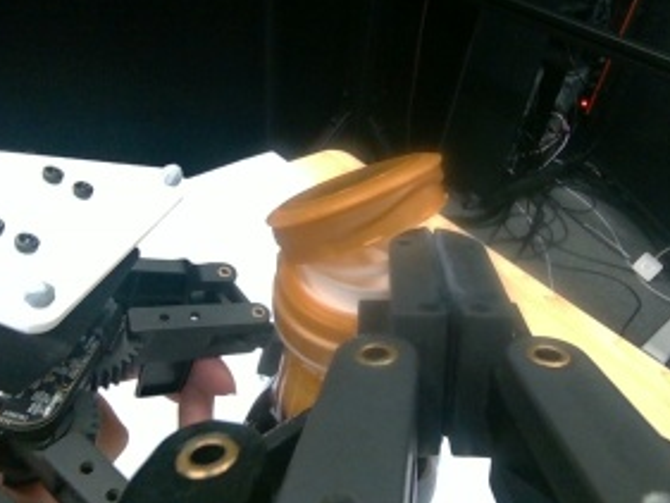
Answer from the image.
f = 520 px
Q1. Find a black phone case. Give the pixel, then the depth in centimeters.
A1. No black phone case in view, so I can't say.

Q2. Can you tell how far the orange cap is from the camera? Roughly is fine.
A2. 10 centimeters

